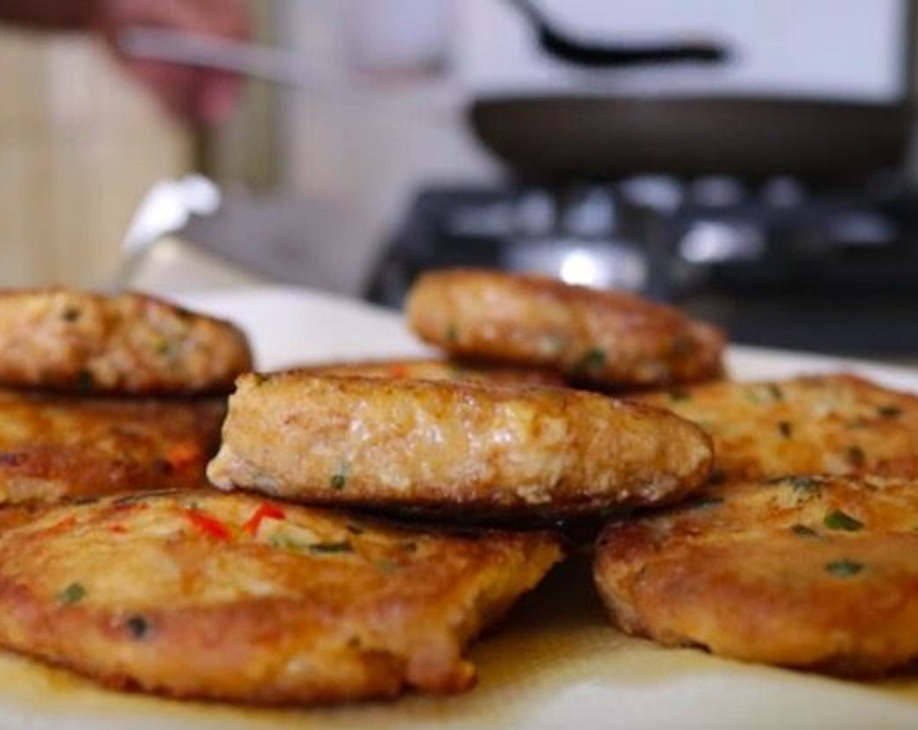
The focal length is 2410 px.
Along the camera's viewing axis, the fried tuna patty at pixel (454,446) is 15.0 inches out.
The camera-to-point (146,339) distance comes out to 16.4 inches.
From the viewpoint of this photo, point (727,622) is 14.7 inches away.
